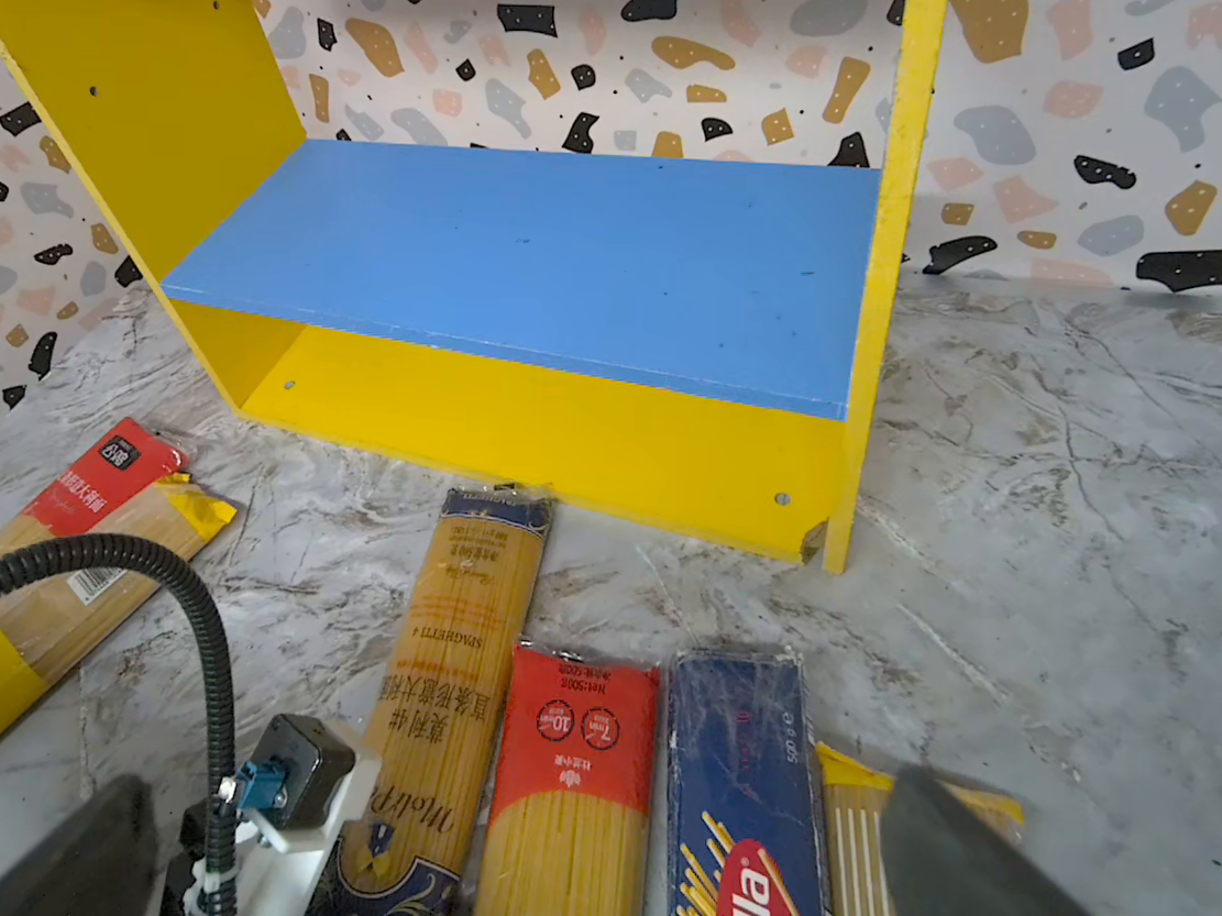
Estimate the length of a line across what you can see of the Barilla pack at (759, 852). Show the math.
Actual span ≈ 6.8 cm
Edges: (668, 854), (820, 852)
Span in the image = √((820 − 668)² + (854 − 852)²) = 152 px
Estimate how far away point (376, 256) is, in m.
0.528
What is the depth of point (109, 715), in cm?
49.4
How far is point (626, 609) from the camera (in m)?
0.470
